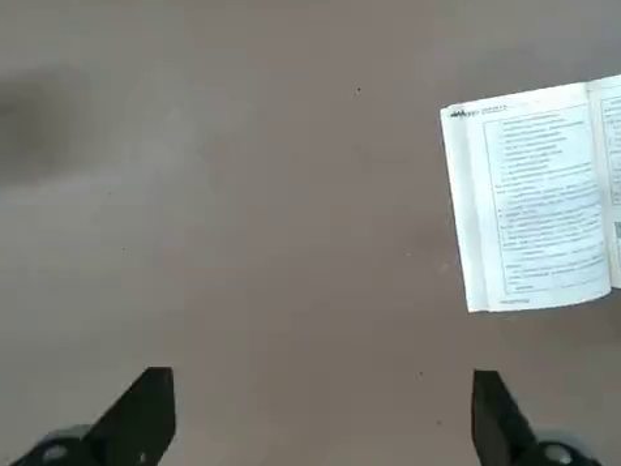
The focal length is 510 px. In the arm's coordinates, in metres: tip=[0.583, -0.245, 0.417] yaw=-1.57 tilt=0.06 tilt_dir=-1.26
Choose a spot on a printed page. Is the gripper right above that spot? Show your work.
Printed page: at (521, 149)
Going straight down, the gripper lands at: (331, 216)
Offset right in the image: about 0.201 m
Offset up in the image: about 0.075 m
Image right, in the arm's axes = (cos(yaw), sin(yaw)) = (cos(-1.57), sin(-1.57)) = (0.001, -1.000)
Image up, in the arm's axes = (-sin(yaw), cos(yaw)) = (1.000, 0.001)
Move = offset right * image right + offset up * image up = 0.201 * (0.001, -1.000) + 0.075 * (1.000, 0.001) = (0.075, -0.201) m
New position = tip + move = (0.583, -0.245) + (0.075, -0.201) = (0.658, -0.446) m
Length of the move = sqrt(0.075^2 + (-0.201)^2) = 0.215 m
Lined up (within 0.02 m)? 0.215 >= 0.02, so no
